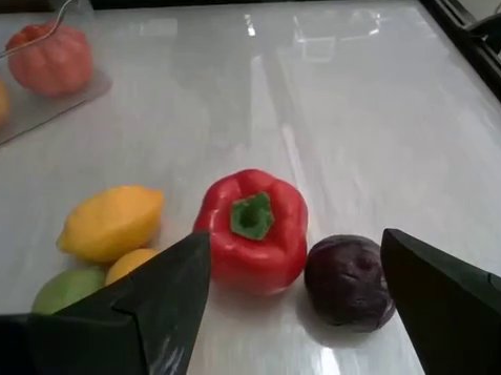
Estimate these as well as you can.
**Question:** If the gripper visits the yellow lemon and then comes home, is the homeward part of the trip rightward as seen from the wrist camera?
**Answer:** yes

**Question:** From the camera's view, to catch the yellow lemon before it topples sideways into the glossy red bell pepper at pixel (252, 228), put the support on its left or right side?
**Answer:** right

